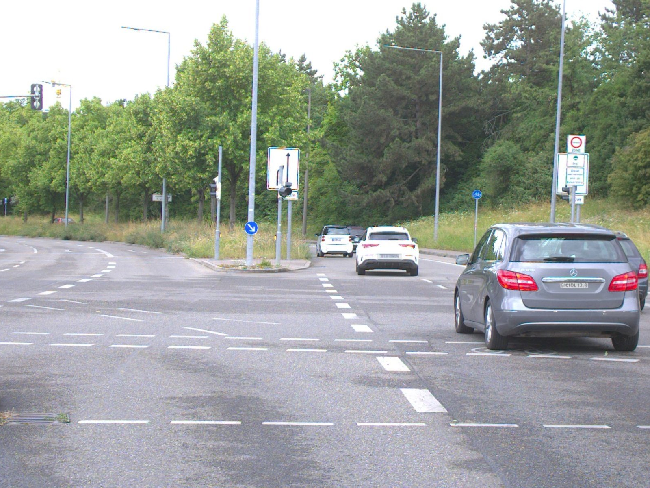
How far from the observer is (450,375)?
13.7 metres

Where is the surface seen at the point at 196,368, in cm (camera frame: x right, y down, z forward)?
(-131, 125, 1412)

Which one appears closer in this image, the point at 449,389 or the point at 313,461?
the point at 313,461

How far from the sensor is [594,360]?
15.6m

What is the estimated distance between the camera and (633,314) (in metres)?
15.5

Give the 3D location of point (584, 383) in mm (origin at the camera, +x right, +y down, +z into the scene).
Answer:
(2474, 1324, 13317)

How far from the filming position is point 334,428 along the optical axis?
398 inches

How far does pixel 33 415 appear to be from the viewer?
1058cm

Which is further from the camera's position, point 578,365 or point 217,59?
point 217,59

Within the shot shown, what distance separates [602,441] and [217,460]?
9.27ft

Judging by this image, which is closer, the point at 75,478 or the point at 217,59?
the point at 75,478

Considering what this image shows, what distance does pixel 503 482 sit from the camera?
8.21 metres

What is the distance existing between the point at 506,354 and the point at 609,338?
1199 mm

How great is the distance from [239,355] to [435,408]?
15.3ft

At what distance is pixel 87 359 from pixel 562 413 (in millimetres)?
5761

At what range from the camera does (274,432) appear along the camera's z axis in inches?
390

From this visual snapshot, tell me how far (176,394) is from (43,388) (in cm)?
124

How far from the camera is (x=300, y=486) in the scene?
799cm

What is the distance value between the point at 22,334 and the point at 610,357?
7.45m

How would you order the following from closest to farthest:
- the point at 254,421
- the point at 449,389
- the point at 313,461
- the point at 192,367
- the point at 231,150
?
the point at 313,461 → the point at 254,421 → the point at 449,389 → the point at 192,367 → the point at 231,150

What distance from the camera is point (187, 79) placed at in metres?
71.9

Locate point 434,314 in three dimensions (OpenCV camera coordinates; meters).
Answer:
(1.88, 1.21, 23.92)

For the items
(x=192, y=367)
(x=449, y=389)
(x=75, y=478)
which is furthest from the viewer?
(x=192, y=367)
